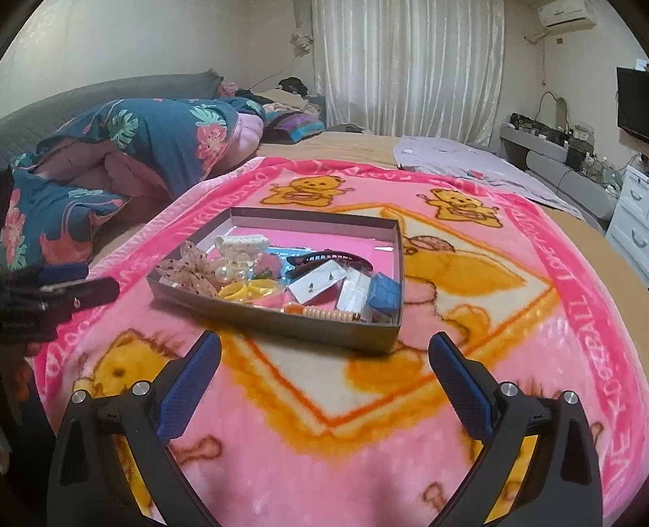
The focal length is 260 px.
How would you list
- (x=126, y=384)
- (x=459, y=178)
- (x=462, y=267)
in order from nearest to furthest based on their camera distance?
(x=126, y=384)
(x=462, y=267)
(x=459, y=178)

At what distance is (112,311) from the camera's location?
0.863ft

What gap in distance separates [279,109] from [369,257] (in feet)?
6.17

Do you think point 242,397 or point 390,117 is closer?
point 242,397

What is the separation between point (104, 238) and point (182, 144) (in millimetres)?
309

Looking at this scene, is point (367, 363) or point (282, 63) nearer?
point (367, 363)

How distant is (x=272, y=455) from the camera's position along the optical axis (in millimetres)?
147

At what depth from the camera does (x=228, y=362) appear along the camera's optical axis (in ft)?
0.72

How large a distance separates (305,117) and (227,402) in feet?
5.10

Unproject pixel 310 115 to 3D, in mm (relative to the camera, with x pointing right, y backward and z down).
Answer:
(-93, -1452, -948)

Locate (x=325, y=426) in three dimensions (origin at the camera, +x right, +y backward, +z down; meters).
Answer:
(0.000, -0.171, 0.126)

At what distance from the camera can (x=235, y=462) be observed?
0.457 feet

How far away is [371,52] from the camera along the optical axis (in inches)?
76.29

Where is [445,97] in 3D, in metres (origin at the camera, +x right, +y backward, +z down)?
(1.263, -2.047, -1.730)

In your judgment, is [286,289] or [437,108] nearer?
[286,289]

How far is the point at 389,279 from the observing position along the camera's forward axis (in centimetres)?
27.2

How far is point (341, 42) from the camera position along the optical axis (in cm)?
193.7

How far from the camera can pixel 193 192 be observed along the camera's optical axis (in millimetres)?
555

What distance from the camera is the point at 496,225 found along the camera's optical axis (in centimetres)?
46.6

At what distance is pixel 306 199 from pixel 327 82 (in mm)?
2452

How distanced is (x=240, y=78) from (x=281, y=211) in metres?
2.64

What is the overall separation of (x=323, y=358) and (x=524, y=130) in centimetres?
305.5

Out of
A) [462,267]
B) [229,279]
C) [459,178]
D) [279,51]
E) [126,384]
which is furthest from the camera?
[279,51]
